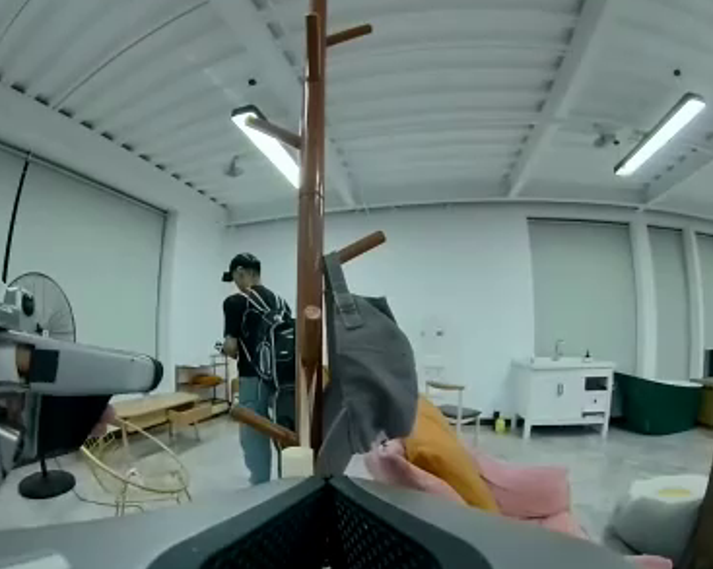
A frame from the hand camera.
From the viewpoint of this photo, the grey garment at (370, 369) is 0.29 meters away.
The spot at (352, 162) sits 3.07 meters from the camera.
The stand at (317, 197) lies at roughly 0.37 meters from the camera.
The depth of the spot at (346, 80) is 1.99 meters.
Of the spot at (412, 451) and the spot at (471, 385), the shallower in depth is the spot at (412, 451).
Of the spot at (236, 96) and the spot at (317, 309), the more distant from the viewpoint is the spot at (236, 96).
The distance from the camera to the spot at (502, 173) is 3.16 meters.
